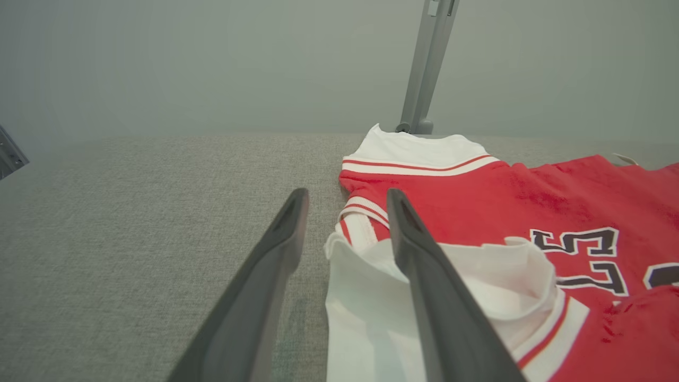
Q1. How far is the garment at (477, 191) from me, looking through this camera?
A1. That's 22.9 centimeters.

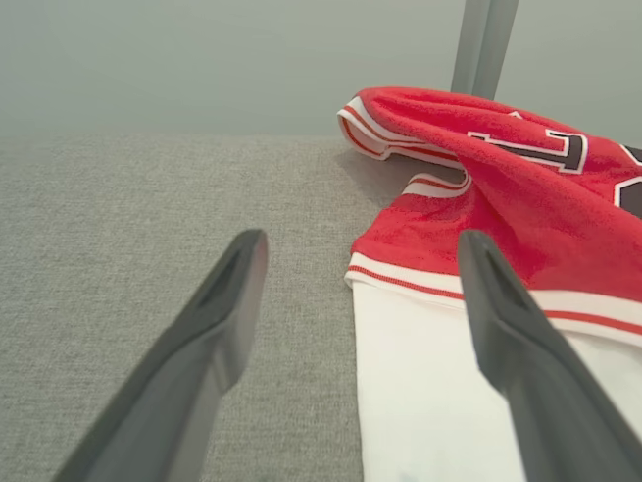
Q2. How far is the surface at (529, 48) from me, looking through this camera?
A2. That's 60.8 centimeters.

